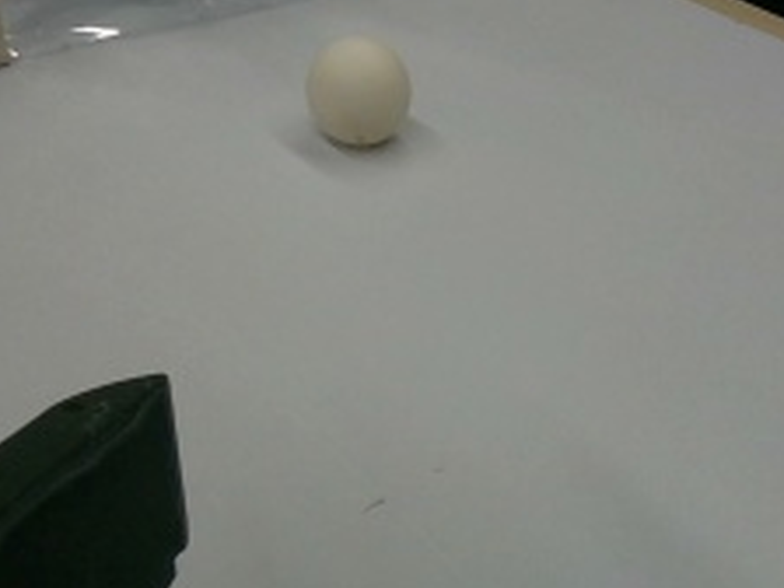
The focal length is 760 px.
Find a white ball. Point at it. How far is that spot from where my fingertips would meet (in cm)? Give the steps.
Where the fingertips would meet: pixel (545, 400), depth ≈ 11.2 cm
White ball: pixel (358, 78), depth ≈ 27.6 cm
Ahead = object depth - fingertip depth = 27.6 - 11.2 = 16.4 cm
Right of the fingertips ≈ -5.5 cm
Down from the fingertips ≈ -10.7 cm
Total distance = sqrt(ahead^2 + right^2 + down^2) = sqrt(16.4^2 + (-5.5)^2 + (-10.7)^2) = 20.3 cm
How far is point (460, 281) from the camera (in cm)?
24.7
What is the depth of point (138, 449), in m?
0.076
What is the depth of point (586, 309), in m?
0.245
